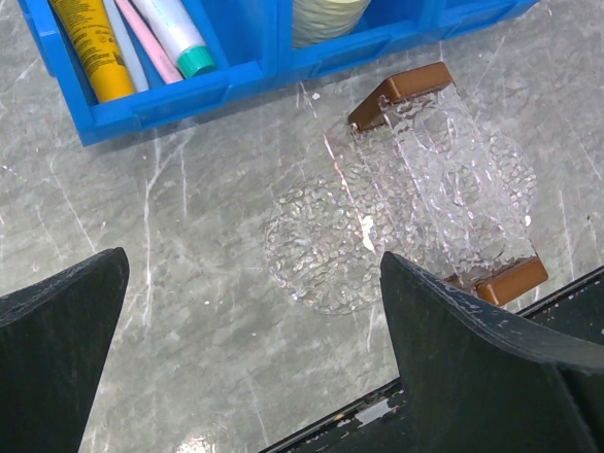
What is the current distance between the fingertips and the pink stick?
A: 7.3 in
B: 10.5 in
B
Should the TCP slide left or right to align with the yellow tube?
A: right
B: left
B
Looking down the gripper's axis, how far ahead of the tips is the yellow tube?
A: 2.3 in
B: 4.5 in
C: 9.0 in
C
